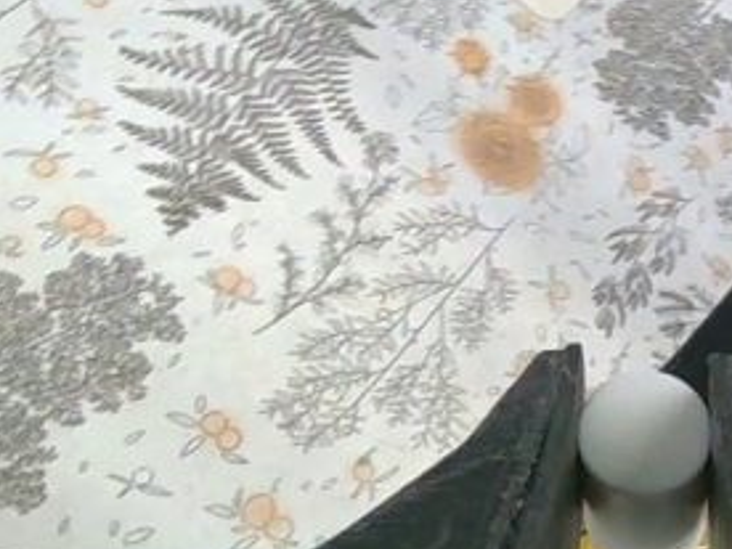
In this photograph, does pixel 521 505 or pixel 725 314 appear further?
pixel 725 314

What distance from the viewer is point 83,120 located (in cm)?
49.5

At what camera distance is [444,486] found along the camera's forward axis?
0.323 feet

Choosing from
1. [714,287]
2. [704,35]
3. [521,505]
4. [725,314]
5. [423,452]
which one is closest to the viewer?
[521,505]

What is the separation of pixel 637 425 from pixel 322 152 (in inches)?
16.00

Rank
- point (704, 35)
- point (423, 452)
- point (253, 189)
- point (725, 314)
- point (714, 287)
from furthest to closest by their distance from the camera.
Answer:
point (704, 35) > point (714, 287) > point (253, 189) > point (423, 452) > point (725, 314)

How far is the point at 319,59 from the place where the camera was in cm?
54.9

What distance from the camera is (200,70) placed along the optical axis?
0.52 metres

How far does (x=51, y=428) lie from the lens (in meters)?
0.43

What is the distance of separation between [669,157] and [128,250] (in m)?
0.28

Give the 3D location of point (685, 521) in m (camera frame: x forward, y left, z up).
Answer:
(0.131, -0.037, -0.029)

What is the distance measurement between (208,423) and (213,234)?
0.265ft

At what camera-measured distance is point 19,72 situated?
19.53 inches

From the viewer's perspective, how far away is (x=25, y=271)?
45.8cm

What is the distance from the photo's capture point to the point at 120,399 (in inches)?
17.54

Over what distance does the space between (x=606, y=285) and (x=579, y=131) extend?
0.09m

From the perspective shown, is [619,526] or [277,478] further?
[277,478]

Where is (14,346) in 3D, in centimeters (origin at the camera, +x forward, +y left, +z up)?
(44.4, 11.8, -2.5)

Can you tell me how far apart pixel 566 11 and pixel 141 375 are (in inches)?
12.12

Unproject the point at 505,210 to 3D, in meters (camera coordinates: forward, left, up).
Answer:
(0.541, -0.066, 0.030)

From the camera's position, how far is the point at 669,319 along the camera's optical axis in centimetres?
54.2

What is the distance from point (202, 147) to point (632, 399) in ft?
1.30
